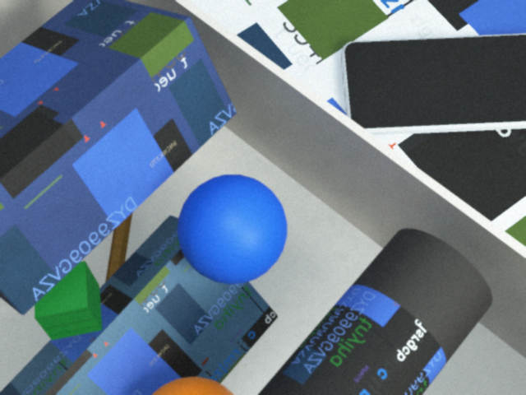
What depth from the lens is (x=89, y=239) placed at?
1.391 feet

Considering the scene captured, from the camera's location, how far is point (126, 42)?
0.429 m

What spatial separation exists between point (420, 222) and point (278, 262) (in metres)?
0.107

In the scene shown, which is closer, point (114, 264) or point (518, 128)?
point (114, 264)

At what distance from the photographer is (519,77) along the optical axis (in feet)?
1.908

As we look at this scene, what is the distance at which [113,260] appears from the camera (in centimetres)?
52.9

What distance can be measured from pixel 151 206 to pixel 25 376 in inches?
5.75

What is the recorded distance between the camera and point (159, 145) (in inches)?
17.17

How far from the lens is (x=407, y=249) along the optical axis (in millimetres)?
414

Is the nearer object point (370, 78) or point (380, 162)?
point (380, 162)

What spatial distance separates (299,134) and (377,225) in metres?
0.076

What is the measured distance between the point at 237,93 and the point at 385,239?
12.9cm

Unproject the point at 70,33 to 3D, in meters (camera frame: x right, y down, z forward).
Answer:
(-0.105, -0.089, 0.459)

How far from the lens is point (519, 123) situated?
0.569 m

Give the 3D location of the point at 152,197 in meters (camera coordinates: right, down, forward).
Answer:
(-0.073, 0.000, 0.556)

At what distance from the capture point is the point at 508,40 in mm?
593

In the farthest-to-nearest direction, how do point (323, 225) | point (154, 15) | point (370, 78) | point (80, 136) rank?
point (370, 78) > point (323, 225) > point (154, 15) > point (80, 136)
